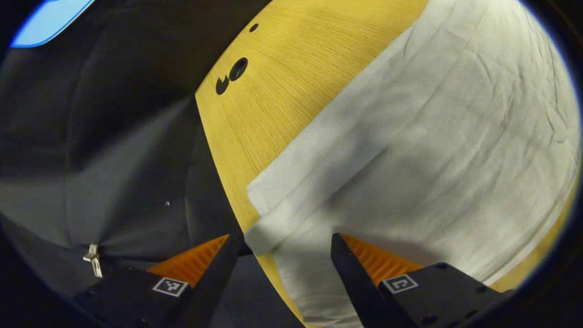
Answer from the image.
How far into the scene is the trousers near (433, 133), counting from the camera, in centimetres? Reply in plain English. Estimated at 13.4 centimetres.
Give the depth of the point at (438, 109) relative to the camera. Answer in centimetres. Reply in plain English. I'd estimate 13.2 centimetres.
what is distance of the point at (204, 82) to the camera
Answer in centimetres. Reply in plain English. 41.1 centimetres from the camera.
